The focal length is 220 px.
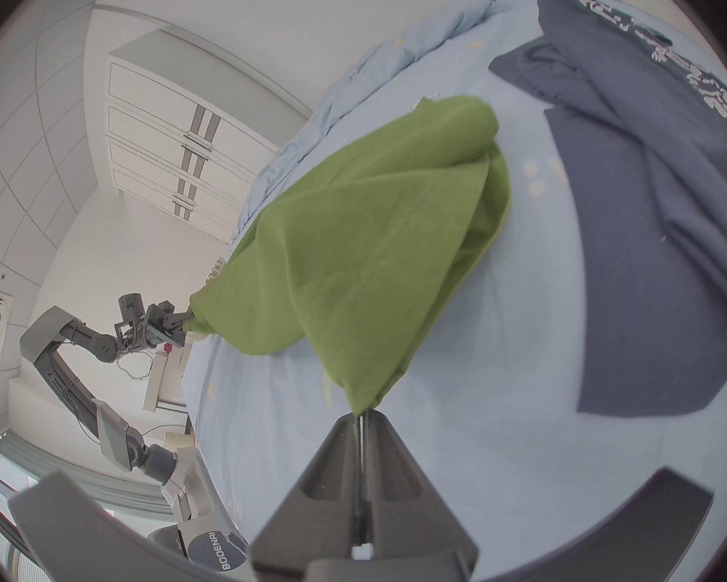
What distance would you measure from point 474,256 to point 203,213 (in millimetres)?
2498

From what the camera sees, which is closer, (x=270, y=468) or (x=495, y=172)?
(x=495, y=172)

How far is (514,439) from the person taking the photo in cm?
6.7

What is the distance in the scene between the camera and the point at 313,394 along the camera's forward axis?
16.0cm

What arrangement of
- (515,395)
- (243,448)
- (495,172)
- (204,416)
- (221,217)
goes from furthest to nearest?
(221,217)
(204,416)
(243,448)
(495,172)
(515,395)

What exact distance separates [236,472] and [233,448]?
0.03 meters

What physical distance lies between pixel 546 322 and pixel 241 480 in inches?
12.62

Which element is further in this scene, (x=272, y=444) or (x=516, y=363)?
(x=272, y=444)

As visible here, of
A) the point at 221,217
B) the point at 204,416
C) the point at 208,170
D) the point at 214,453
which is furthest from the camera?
the point at 221,217

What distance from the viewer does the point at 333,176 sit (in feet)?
0.56

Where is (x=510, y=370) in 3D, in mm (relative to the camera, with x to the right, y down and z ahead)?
(64, 34, 81)

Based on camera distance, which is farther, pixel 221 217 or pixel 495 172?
pixel 221 217

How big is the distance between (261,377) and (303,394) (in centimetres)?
10.1

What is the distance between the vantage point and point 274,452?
0.537 feet

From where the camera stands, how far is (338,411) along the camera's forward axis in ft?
0.45

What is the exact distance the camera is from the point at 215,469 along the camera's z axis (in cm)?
23.7

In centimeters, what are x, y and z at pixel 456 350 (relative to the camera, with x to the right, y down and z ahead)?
(4.7, 2.9, 10.2)

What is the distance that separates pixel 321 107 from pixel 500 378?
90.5cm

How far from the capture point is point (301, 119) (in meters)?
1.39

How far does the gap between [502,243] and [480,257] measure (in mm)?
18

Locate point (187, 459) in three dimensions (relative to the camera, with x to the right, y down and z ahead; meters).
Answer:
(-0.394, 0.374, 0.320)

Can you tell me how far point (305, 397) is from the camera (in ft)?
0.55

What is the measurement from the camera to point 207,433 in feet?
1.03
